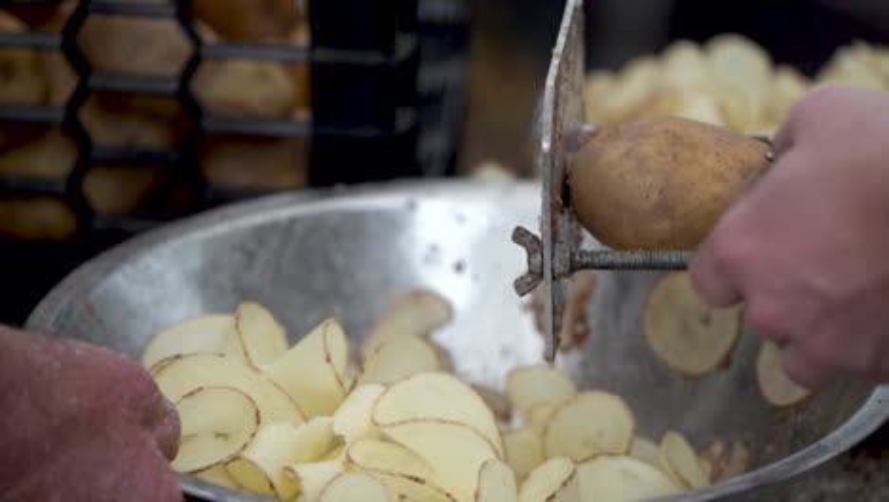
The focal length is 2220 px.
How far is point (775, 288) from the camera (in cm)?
88.8
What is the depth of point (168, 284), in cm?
123.4
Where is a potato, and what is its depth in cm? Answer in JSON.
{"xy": [662, 181], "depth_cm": 101.2}
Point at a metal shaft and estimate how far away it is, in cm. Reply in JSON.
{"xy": [629, 259], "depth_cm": 96.9}
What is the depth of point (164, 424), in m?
0.990
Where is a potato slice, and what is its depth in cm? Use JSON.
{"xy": [230, 377], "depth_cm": 110.6}
